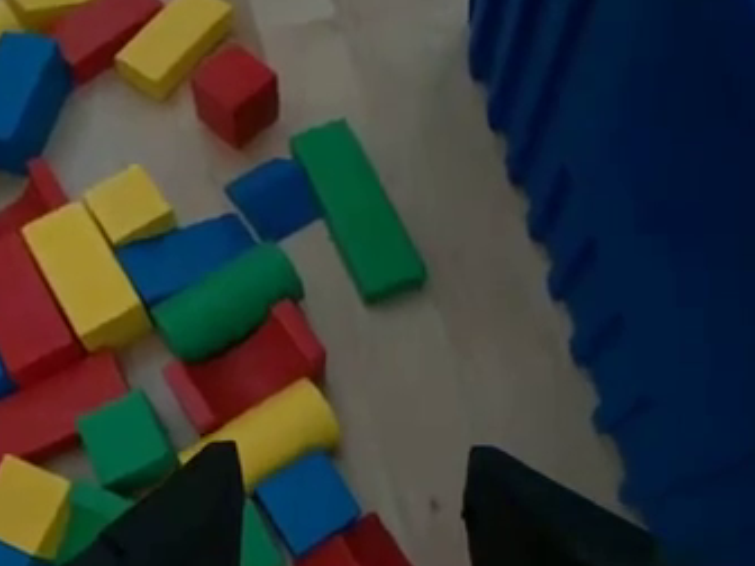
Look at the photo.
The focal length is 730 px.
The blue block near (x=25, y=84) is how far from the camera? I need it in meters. 0.343
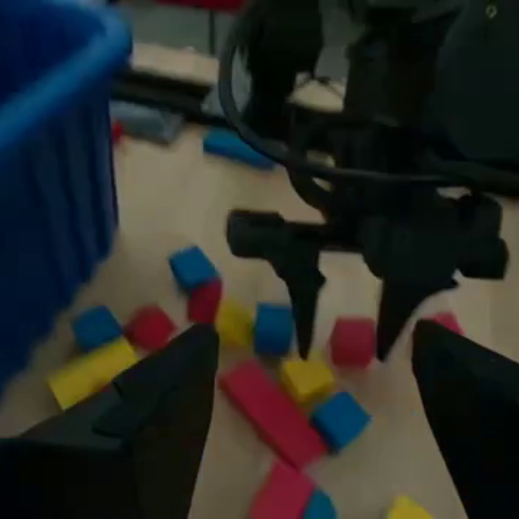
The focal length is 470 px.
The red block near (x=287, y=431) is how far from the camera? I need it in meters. 0.333
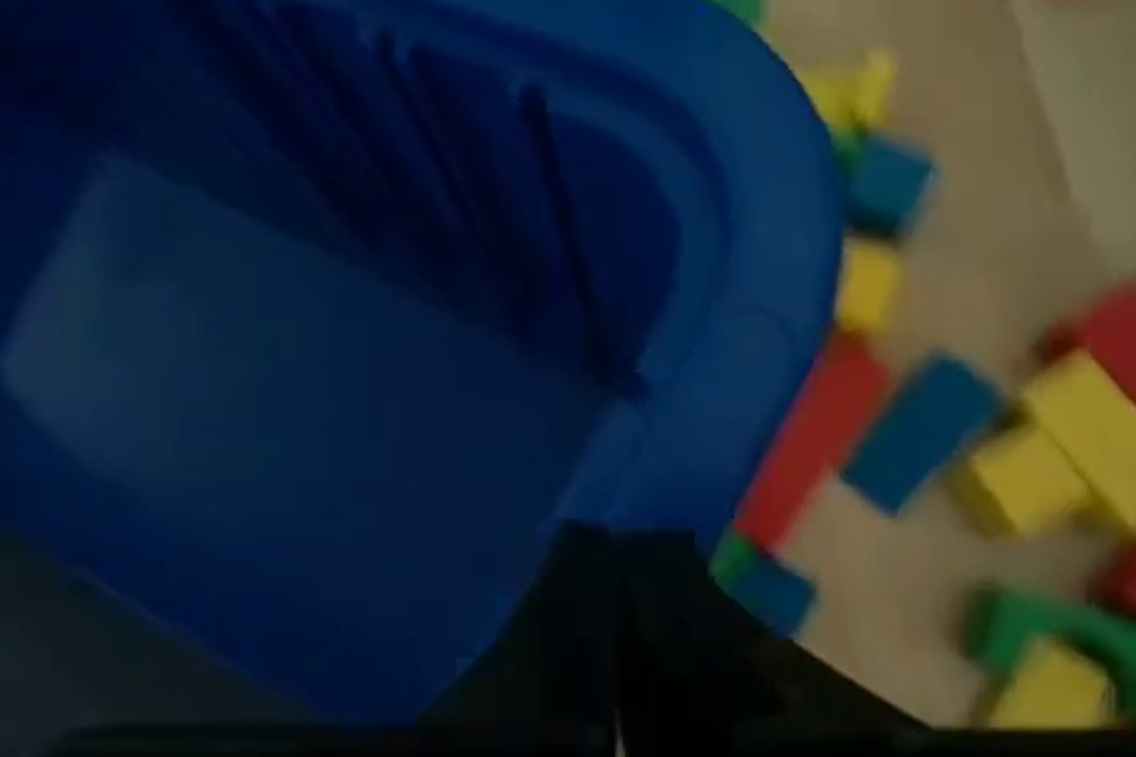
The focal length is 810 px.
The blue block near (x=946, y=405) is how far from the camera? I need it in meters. 0.328
